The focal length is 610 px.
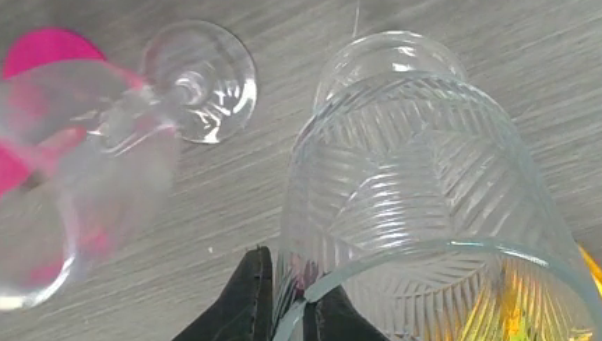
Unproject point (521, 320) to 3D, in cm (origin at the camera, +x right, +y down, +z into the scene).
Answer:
(5.4, 3.6, 14.5)

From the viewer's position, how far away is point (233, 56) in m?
0.325

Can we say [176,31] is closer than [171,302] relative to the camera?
Yes

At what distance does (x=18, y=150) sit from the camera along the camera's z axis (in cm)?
16.3

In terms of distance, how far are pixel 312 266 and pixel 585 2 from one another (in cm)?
23.6

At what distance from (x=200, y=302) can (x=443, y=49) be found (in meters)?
0.216

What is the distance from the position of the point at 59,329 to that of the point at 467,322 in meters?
0.347

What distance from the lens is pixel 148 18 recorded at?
329mm

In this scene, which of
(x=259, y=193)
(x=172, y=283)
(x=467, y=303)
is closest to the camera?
(x=467, y=303)

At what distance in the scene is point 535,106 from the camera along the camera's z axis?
0.306 meters

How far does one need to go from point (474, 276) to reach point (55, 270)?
0.389 ft

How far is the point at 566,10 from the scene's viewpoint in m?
0.289

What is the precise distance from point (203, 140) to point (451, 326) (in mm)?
223

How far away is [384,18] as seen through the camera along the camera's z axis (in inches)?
12.05

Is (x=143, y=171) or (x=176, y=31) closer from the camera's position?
(x=143, y=171)

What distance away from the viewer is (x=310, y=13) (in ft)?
1.024

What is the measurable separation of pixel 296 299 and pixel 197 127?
0.808 ft

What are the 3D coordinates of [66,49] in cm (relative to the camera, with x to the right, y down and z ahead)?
(-13.2, -6.8, 34.2)

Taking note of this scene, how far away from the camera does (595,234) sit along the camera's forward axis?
1.059 feet

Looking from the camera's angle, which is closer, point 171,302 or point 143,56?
point 143,56

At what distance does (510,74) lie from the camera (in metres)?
0.304

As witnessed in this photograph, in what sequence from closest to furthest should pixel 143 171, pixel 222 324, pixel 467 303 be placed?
pixel 222 324
pixel 467 303
pixel 143 171

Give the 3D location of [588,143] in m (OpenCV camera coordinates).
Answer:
(0.147, -0.014, 0.307)
